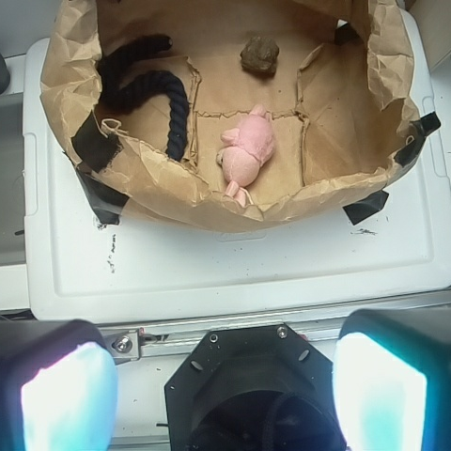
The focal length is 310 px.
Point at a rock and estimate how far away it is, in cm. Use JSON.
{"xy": [259, 54], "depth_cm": 27.5}
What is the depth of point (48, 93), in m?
0.205
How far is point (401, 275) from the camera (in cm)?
28.0
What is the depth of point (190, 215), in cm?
17.9
